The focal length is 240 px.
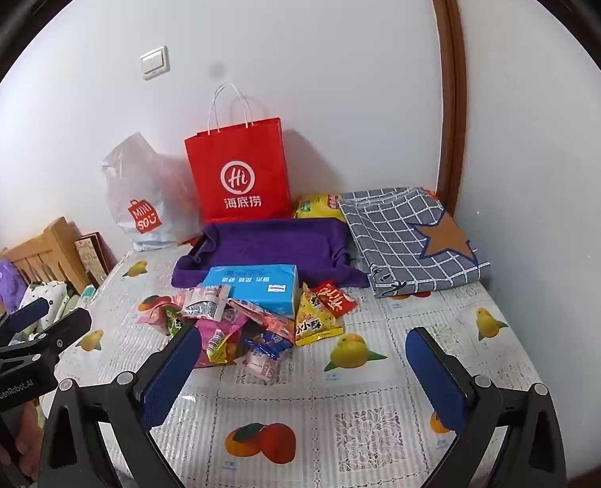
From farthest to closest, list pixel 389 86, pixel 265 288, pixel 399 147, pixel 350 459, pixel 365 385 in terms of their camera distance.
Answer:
1. pixel 399 147
2. pixel 389 86
3. pixel 265 288
4. pixel 365 385
5. pixel 350 459

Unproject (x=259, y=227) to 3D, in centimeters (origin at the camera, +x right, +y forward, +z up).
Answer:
(-10.1, 60.5, 4.1)

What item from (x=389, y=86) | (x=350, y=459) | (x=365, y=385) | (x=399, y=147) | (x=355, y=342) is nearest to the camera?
(x=350, y=459)

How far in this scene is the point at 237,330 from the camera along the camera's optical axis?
30.7 centimetres

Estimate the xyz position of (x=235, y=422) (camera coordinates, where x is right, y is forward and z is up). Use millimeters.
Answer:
(-81, 230, -214)

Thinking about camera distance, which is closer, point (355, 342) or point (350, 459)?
point (350, 459)

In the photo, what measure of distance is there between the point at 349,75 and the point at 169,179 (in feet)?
1.746

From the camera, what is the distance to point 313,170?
65.5 centimetres

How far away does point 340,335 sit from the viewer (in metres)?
0.340

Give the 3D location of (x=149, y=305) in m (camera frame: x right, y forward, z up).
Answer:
(-0.308, 0.416, -0.120)

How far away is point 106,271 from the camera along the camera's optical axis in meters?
0.785

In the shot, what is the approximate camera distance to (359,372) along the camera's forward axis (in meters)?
0.277

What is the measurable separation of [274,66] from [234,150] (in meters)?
0.252

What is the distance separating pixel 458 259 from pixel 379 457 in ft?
1.254

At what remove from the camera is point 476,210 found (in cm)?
52.9

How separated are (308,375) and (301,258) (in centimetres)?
26.4

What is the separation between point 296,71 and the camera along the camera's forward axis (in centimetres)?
50.3

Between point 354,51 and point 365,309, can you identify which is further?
point 354,51

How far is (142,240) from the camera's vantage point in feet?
1.922

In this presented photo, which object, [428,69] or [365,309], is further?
[428,69]

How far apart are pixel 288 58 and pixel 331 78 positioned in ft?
0.398

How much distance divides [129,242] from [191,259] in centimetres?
51.4

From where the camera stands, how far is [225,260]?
0.528 m
